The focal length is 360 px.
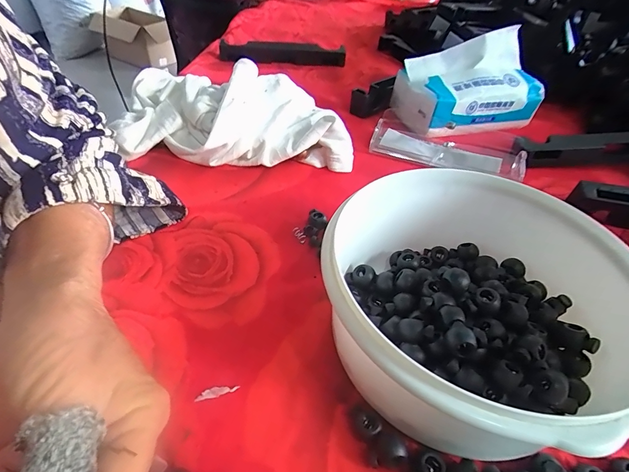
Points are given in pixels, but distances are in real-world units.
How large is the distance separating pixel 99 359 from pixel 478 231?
0.238 meters

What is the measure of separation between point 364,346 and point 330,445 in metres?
0.075

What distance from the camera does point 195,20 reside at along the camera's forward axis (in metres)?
0.848

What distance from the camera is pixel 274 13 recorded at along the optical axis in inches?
30.45

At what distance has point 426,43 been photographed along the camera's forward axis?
0.564 meters

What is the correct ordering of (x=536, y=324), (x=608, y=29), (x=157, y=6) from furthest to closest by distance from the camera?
(x=157, y=6) → (x=608, y=29) → (x=536, y=324)

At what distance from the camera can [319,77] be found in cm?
53.7

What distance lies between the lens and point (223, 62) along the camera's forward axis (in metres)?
0.562

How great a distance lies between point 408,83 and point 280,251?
10.89 inches

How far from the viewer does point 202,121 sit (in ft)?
1.147

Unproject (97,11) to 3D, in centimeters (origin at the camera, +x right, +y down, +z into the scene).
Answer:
(-94.0, -97.2, 156.9)

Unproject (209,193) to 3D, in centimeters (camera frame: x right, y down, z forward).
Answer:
(-9.4, -3.8, 32.5)

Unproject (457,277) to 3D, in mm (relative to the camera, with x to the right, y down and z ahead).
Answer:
(84, 24, 211)

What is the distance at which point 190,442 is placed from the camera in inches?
7.27

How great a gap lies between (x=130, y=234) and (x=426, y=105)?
0.323 m

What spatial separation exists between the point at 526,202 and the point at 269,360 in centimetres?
18.9

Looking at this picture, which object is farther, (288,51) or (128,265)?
(288,51)

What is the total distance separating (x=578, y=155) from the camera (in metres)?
0.368

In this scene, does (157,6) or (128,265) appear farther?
(157,6)

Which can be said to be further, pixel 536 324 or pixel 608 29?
pixel 608 29

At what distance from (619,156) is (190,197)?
1.380ft

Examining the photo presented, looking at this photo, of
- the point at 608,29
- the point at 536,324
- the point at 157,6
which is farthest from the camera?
the point at 157,6

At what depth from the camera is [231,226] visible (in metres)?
0.295
